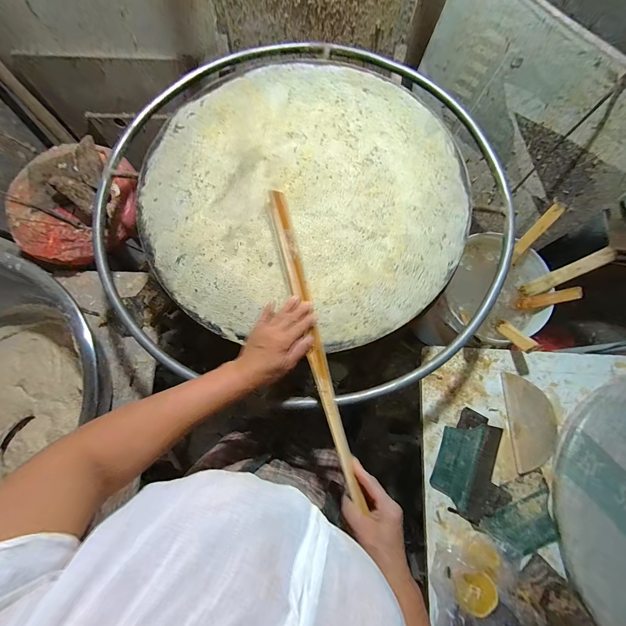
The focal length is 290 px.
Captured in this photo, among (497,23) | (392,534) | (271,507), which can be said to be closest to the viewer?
(271,507)

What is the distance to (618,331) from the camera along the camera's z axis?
132.9cm

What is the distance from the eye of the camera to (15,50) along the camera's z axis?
77.9 cm

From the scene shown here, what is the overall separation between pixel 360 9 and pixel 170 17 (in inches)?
18.97

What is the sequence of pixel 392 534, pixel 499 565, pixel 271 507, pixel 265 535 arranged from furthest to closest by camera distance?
1. pixel 499 565
2. pixel 392 534
3. pixel 271 507
4. pixel 265 535

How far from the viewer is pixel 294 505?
0.272m

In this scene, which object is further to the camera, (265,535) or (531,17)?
(531,17)

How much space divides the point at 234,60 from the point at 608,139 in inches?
34.22

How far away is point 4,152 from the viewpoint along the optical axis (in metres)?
0.831

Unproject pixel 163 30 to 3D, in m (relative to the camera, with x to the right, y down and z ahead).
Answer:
(-0.392, -0.742, 0.752)

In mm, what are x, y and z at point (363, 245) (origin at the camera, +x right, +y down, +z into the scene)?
(94, -126, 534)

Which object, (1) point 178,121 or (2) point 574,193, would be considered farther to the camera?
(2) point 574,193

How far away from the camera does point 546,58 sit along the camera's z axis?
61.3cm

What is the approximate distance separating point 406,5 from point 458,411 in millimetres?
928

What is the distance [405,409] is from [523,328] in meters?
0.631

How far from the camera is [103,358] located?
2.253ft

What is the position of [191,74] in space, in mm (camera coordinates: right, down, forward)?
(-285, -559, 672)

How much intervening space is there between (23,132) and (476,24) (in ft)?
4.172

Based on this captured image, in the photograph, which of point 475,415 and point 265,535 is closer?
point 265,535

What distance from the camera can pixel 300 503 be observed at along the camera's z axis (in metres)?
0.278

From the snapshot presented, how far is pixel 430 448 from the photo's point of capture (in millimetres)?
639

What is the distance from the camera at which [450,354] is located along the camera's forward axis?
19.76 inches

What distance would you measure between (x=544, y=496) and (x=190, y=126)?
1.086 meters
